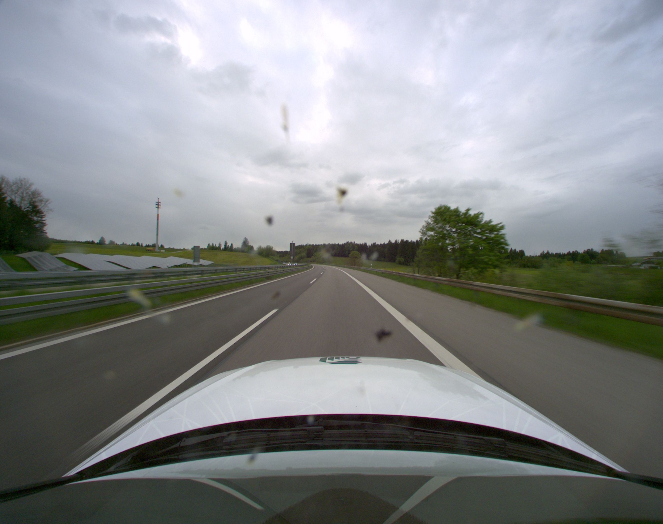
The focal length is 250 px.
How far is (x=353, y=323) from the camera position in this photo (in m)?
6.23

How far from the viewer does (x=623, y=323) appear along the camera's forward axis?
4831mm

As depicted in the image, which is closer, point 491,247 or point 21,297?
point 21,297

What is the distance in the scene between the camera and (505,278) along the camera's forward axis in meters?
16.6

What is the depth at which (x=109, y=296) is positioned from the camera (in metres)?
7.68

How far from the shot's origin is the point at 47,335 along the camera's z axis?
18.7ft

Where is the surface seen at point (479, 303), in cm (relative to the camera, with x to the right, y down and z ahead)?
(524, 144, 877)

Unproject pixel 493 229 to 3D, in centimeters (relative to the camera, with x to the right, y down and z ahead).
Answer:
(1467, -288, 2242)

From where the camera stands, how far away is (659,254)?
866 cm

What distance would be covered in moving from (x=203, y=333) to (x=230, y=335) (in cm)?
66

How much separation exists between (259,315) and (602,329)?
813cm

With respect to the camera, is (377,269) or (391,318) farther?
(377,269)

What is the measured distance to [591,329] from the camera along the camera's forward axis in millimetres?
4947

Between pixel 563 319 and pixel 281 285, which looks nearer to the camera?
pixel 563 319

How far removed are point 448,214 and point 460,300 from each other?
15.8m

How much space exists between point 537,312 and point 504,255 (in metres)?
19.6

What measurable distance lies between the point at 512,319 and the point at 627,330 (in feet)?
6.71

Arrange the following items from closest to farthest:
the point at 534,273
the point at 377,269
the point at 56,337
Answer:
the point at 56,337 < the point at 534,273 < the point at 377,269

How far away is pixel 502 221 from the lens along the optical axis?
72.5 ft

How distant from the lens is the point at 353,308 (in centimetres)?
839

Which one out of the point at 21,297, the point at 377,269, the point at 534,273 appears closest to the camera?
the point at 21,297

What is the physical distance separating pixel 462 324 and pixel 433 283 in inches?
354

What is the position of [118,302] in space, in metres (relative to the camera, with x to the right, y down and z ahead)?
(-6.67, 1.24, 8.00)
